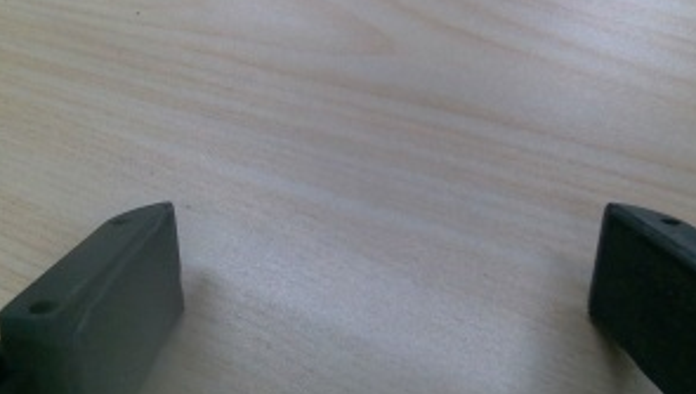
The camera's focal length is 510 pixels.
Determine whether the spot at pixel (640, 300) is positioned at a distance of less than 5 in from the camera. Yes.
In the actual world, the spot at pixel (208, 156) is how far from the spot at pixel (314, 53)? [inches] About 1.6 in.
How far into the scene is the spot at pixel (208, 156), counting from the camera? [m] About 0.119 m.
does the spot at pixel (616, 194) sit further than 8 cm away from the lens Yes.
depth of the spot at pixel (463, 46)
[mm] About 136 mm.
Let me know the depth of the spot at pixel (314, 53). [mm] About 135 mm.
